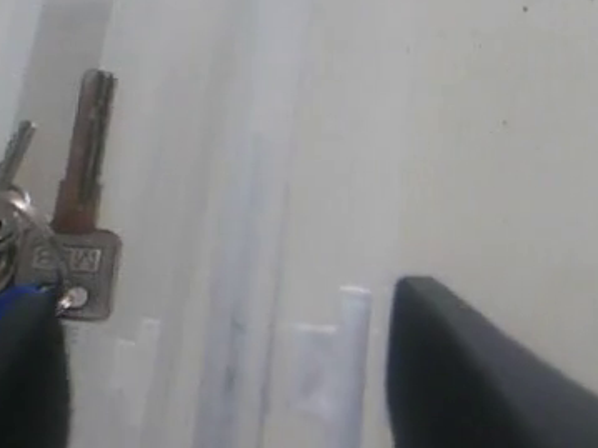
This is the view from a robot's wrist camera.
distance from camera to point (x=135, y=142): 29 centimeters
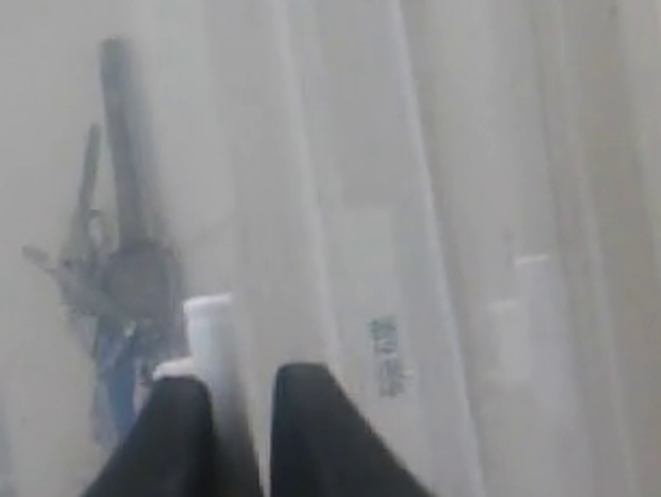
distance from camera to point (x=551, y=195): 23 centimeters
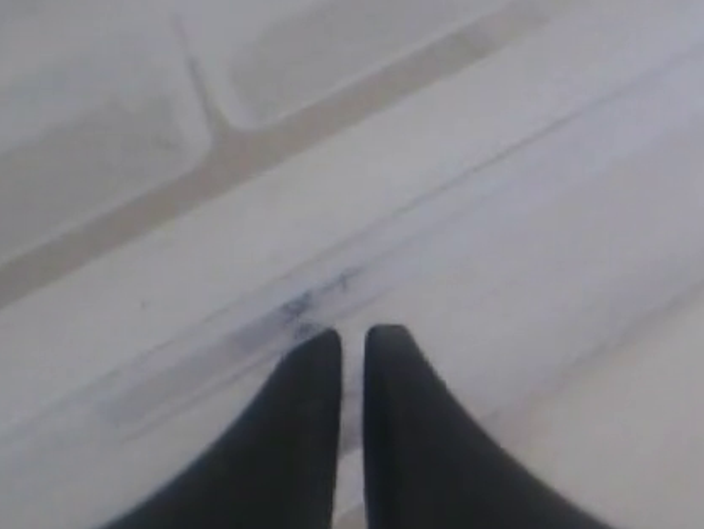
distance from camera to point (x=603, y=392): 25 centimeters
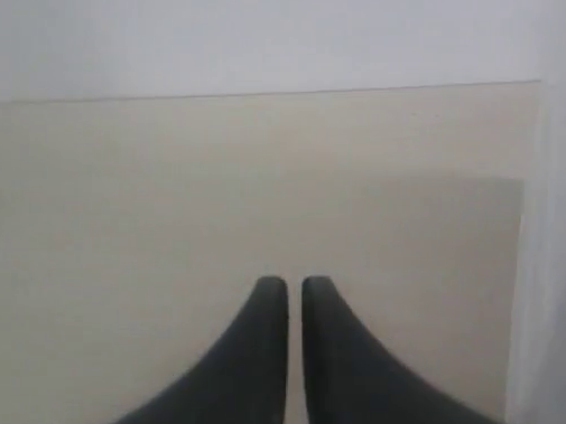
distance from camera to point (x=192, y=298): 42 centimeters
